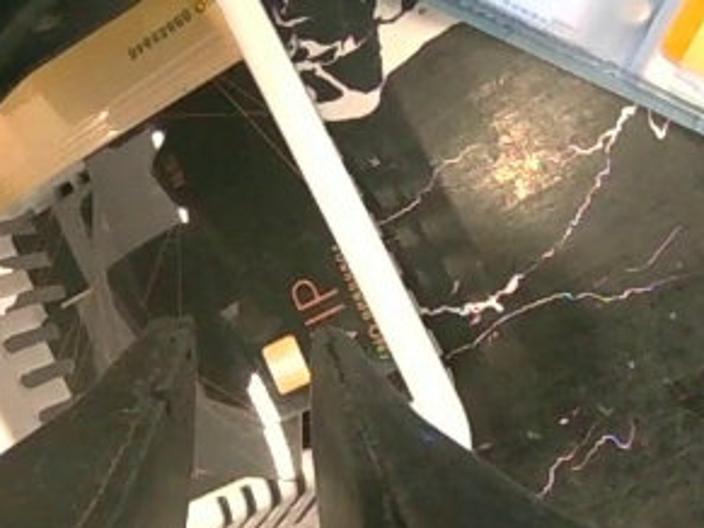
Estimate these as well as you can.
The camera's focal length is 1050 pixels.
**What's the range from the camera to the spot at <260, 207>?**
23.7 cm.

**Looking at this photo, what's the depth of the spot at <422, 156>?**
23.6 cm.

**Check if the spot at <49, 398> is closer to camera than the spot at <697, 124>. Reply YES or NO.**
NO.

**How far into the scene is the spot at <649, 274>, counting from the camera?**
22.5 cm.

